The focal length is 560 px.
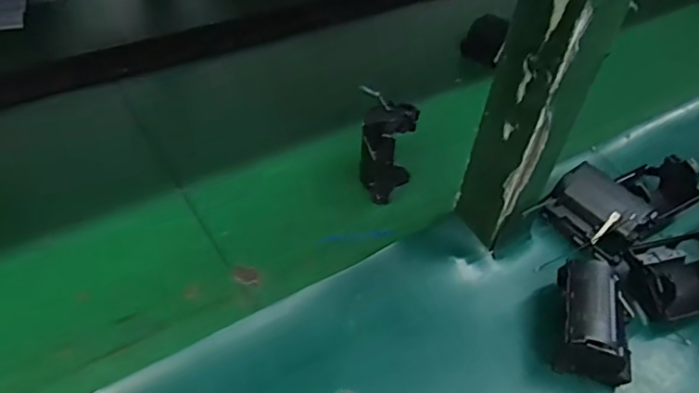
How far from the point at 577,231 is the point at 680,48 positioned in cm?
72.8

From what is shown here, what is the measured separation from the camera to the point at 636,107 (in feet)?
3.72

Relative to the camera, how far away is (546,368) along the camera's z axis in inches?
14.15

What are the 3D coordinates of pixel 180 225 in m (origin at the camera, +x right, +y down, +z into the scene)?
(-0.126, 0.022, 0.417)

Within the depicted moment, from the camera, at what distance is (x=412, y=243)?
1.339ft

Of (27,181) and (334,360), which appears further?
(27,181)

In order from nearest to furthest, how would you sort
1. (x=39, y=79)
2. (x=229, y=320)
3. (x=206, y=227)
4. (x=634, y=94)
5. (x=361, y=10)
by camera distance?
(x=229, y=320), (x=206, y=227), (x=39, y=79), (x=361, y=10), (x=634, y=94)

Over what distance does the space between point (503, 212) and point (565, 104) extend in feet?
0.28

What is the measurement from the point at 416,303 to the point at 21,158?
0.39m

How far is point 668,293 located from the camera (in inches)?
14.47

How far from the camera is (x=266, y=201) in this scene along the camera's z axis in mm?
437

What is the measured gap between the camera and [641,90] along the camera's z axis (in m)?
1.11

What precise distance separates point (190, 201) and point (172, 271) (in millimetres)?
64

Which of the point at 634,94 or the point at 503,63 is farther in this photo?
the point at 634,94

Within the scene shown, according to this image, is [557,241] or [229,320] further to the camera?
[557,241]

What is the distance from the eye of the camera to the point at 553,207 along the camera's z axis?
16.98 inches

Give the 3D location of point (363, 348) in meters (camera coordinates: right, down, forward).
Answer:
(0.009, 0.095, 0.350)

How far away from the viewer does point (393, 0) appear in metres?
0.66

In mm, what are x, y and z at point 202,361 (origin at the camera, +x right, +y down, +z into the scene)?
(-87, 97, 331)

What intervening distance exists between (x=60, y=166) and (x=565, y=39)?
0.46 m

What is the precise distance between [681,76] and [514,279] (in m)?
0.80

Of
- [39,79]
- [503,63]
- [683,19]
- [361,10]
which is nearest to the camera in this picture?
[503,63]

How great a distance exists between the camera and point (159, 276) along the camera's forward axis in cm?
38.9
